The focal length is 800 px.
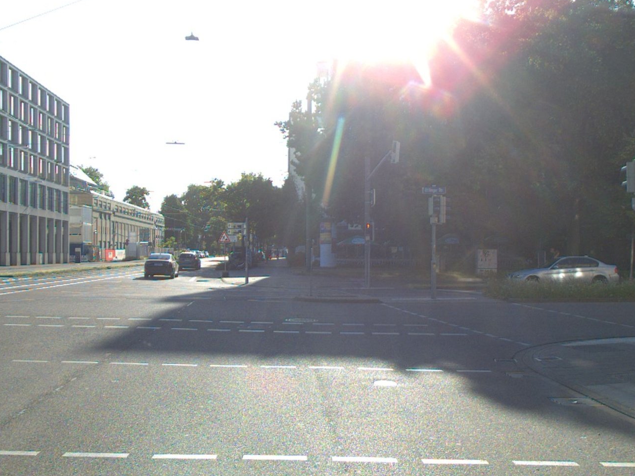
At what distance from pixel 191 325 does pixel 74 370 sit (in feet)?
21.9

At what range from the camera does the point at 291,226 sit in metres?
72.9

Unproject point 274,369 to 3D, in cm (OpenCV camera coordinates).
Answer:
(-59, 174, 1096)

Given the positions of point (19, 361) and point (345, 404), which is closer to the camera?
point (345, 404)

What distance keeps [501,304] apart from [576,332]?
6647mm

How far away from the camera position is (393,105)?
167 feet

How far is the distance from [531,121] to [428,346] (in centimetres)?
3211

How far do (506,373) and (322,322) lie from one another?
785 centimetres

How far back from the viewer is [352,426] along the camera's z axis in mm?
7474

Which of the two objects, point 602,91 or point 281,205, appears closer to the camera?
point 602,91

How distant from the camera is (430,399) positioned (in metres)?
8.99

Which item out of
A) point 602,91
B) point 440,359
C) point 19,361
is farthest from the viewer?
point 602,91

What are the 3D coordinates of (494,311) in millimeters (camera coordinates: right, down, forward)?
(4693, 1864, 21182)

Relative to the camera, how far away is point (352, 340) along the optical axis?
49.3ft

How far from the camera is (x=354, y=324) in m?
17.9

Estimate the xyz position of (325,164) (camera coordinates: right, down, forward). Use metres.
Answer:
(0.45, -4.11, 46.92)

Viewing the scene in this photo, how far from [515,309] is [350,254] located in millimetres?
55861

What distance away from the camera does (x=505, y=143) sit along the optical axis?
138 feet

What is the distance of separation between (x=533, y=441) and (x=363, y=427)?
1.51 metres

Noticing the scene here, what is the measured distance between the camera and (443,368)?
11.5m

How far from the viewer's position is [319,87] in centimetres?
5127

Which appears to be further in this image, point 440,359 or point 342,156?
point 342,156

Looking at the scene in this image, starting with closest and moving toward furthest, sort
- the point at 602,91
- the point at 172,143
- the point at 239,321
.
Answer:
1. the point at 239,321
2. the point at 602,91
3. the point at 172,143
